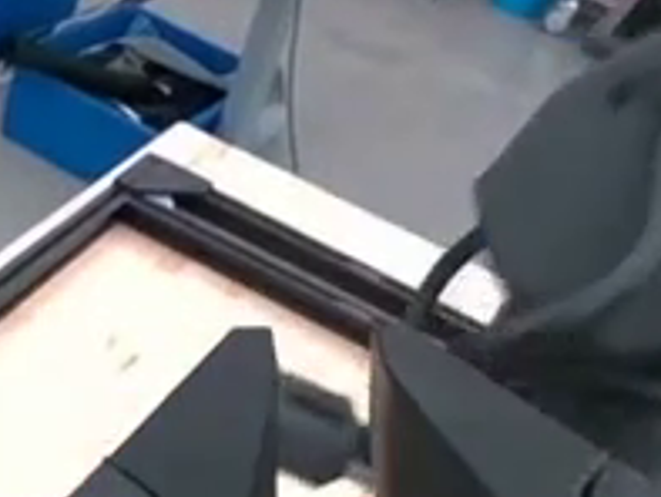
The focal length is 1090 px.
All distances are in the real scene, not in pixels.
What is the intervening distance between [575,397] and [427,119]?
3.072 meters

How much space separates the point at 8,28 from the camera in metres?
2.702

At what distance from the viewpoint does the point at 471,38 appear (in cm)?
412.5

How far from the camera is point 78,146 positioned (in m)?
2.390

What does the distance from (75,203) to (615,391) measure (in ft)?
1.773

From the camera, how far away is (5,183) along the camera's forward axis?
91.31 inches

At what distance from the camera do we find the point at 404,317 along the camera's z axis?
29.41 inches

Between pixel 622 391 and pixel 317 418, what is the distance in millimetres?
88

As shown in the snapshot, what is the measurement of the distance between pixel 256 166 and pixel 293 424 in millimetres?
650

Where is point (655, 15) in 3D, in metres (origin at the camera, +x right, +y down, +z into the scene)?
(0.094, -0.069, 0.324)

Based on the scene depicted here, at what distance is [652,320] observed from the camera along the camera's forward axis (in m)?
0.307

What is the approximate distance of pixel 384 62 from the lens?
3608 mm

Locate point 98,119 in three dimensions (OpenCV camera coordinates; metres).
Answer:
(-0.514, -0.285, 2.350)

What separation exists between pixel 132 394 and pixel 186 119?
1.866 m

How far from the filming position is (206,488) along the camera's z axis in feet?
0.235

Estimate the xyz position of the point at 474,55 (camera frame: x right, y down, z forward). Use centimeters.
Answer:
(51.0, -70.0, 396.0)

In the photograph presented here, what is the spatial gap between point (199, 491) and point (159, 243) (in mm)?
747

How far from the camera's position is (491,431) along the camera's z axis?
83mm
